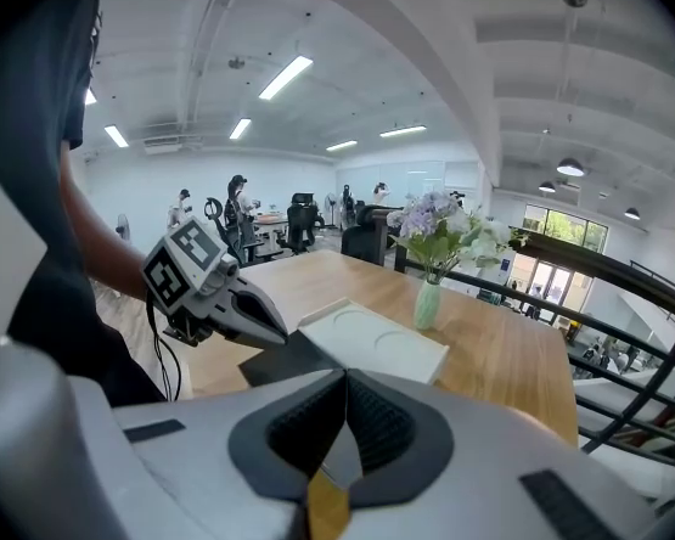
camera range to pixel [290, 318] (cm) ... 49
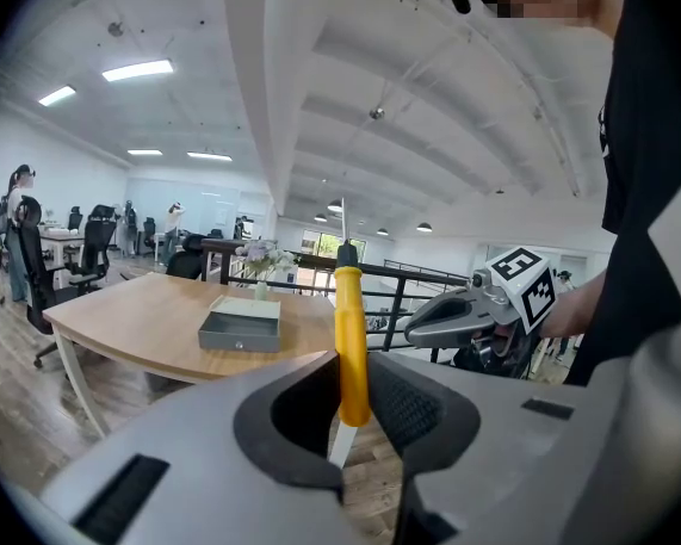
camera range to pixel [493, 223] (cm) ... 402
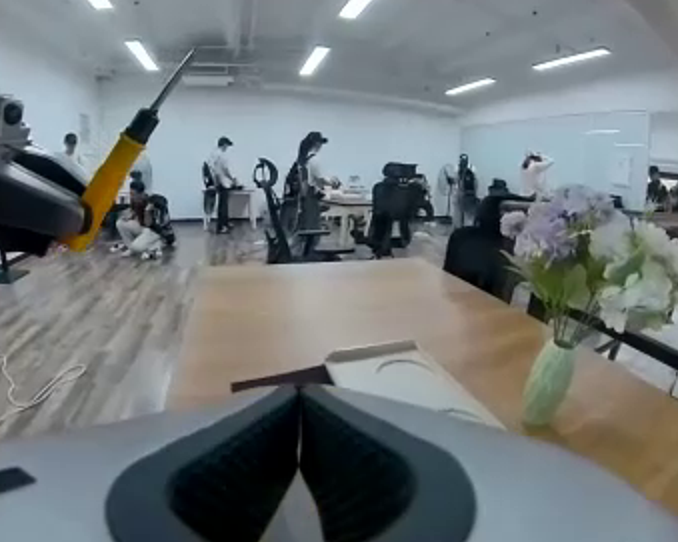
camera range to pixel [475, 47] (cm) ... 399
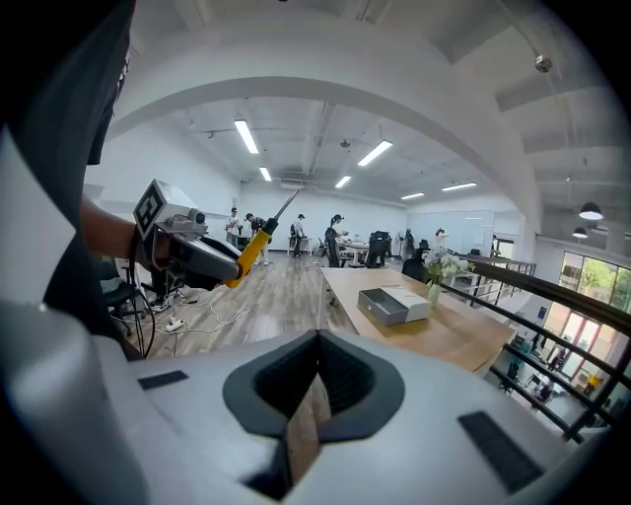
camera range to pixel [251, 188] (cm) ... 538
